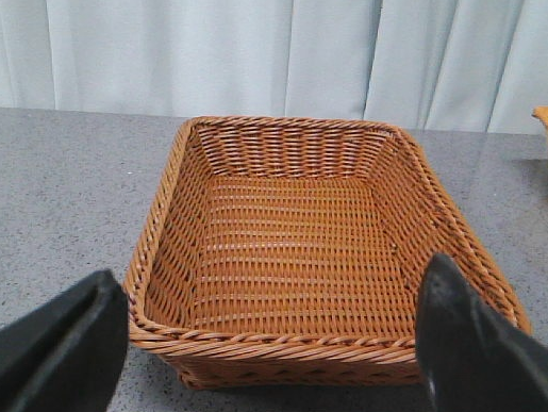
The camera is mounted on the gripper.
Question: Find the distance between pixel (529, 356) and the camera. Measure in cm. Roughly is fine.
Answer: 8 centimetres.

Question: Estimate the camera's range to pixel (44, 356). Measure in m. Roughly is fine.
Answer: 0.08 metres.

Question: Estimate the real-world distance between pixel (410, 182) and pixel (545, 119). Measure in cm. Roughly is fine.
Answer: 23 centimetres.

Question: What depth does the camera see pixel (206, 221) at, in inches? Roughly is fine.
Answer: 19 inches.

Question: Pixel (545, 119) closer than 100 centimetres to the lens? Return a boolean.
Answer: True

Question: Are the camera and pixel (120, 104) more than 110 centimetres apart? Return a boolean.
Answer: False

